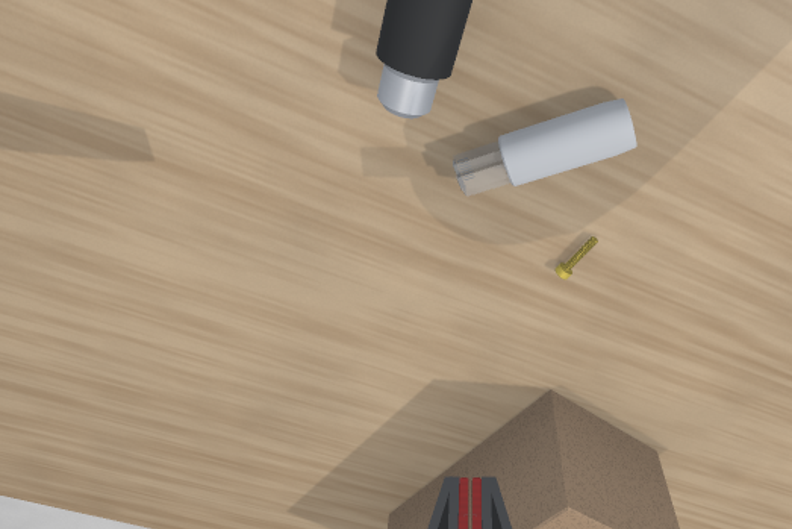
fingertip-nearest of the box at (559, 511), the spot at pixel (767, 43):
box at (559, 511)
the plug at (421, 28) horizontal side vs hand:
left
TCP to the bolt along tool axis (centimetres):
10.4
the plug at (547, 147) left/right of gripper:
right
